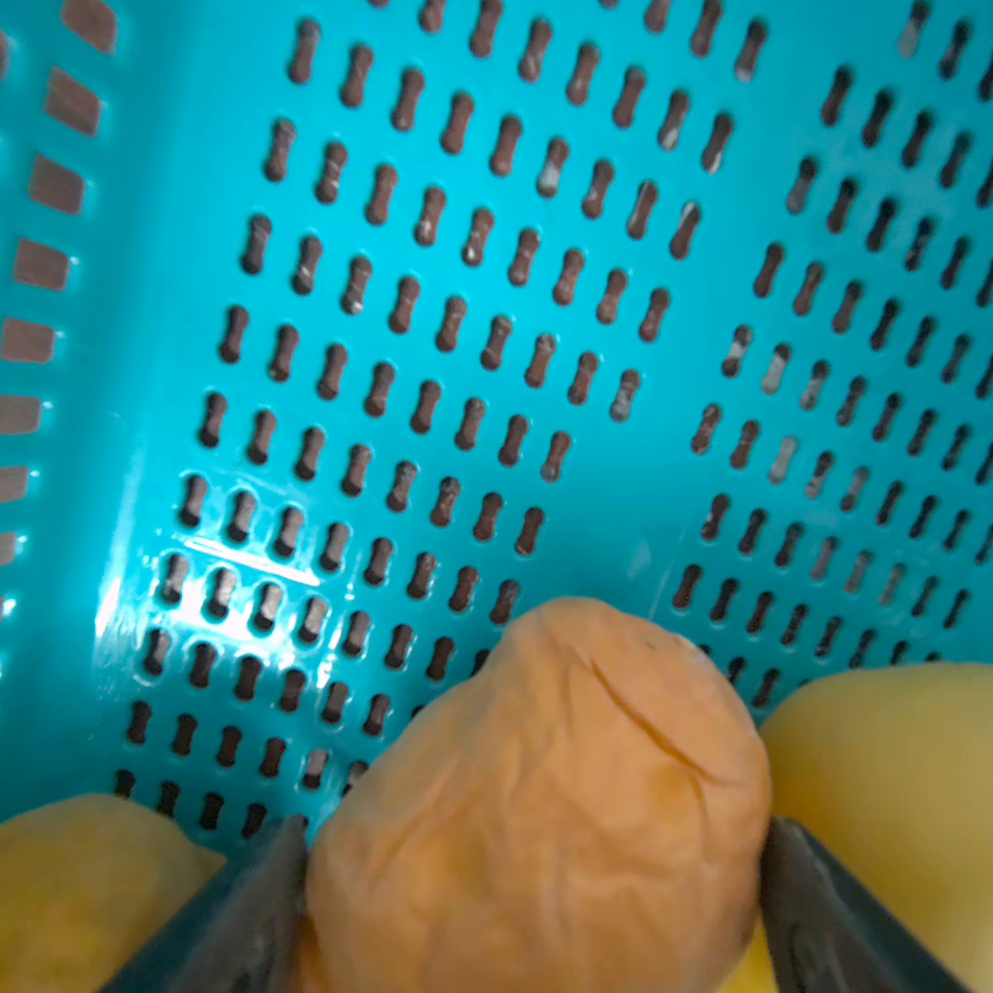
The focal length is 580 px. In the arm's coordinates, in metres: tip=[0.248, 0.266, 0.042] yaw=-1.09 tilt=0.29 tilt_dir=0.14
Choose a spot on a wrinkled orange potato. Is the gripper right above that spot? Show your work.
Wrinkled orange potato: at (542, 761)
Going straight down, the gripper lands at: (530, 844)
Gap right in the picture ≈ 0.000 m
Gap up in the picture ≈ 0.022 m
Picture right, in the arm's axes = (cos(yaw), sin(yaw)) = (cos(-1.09), sin(-1.09)) = (0.462, -0.887)
Picture up, in the arm's axes = (-sin(yaw), cos(yaw)) = (0.887, 0.462)
Move = gap right × picture right + gap up × picture up = 0.000 × (0.462, -0.887) + 0.022 × (0.887, 0.462) = (0.020, 0.010) m
New position = tip + move = (0.248, 0.266) + (0.020, 0.010) = (0.268, 0.276) m
Distance to move = √(0.020² + 0.010²) = 0.022 m
Lined up (within 0.02 m)? 0.022 ≥ 0.02, so no
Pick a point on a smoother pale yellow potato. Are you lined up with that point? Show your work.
Smoother pale yellow potato: at (967, 796)
Going straight down, the gripper lands at: (530, 844)
Gap right in the picture ≈ 0.066 m
Gap up in the picture ≈ 0.013 m
Picture right, in the arm's axes = (cos(yaw), sin(yaw)) = (cos(-1.09), sin(-1.09)) = (0.462, -0.887)
Picture up, in the arm's axes = (-sin(yaw), cos(yaw)) = (0.887, 0.462)
Move = gap right × picture right + gap up × picture up = 0.066 × (0.462, -0.887) + 0.013 × (0.887, 0.462) = (0.042, -0.053) m
New position = tip + move = (0.248, 0.266) + (0.042, -0.053) = (0.290, 0.213) m
Distance to move = √(0.042² + (-0.053)²) = 0.068 m
Lined up (within 0.02 m)? 0.068 ≥ 0.02, so no
